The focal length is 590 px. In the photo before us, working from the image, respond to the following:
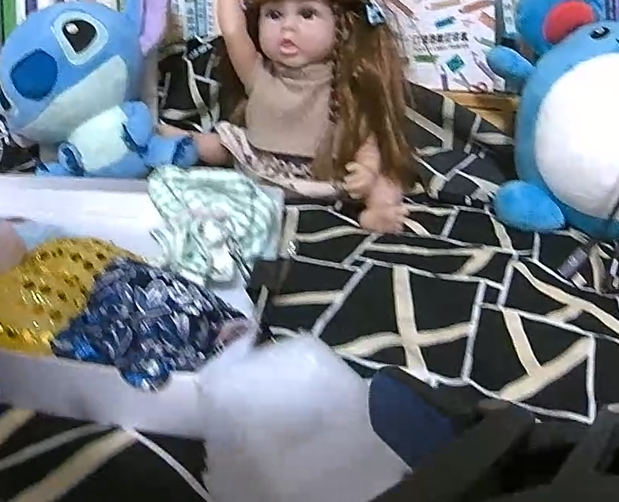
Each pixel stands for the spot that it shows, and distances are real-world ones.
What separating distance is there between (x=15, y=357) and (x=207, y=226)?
0.142 meters

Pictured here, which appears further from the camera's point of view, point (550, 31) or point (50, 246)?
point (550, 31)

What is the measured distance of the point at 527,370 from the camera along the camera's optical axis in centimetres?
29.7

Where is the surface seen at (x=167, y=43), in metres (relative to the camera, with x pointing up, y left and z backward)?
(0.209, 0.137, -0.554)

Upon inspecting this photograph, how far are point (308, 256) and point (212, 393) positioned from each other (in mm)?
227

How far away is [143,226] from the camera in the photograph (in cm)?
42.4

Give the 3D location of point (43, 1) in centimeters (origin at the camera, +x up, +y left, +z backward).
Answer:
(26.0, 26.5, -52.5)

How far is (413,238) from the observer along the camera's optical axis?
451 millimetres

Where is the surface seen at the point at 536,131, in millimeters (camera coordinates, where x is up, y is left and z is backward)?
(95, -191, -457)

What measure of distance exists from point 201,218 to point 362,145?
0.192 metres

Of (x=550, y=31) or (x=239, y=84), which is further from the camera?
(x=239, y=84)

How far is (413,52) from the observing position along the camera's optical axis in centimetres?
56.9

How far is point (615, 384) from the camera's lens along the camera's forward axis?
0.283 metres

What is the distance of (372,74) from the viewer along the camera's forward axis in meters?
0.461

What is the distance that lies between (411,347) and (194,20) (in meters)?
0.432

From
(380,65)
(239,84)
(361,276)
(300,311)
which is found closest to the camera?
(300,311)

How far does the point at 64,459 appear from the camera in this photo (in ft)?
0.697

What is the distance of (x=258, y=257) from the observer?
13.37 inches

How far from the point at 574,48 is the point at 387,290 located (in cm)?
28.0

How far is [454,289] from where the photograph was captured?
1.218 ft

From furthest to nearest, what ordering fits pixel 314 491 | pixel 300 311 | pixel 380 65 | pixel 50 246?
pixel 380 65
pixel 300 311
pixel 50 246
pixel 314 491

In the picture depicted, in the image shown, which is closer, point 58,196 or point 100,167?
point 58,196

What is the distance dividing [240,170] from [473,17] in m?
0.289
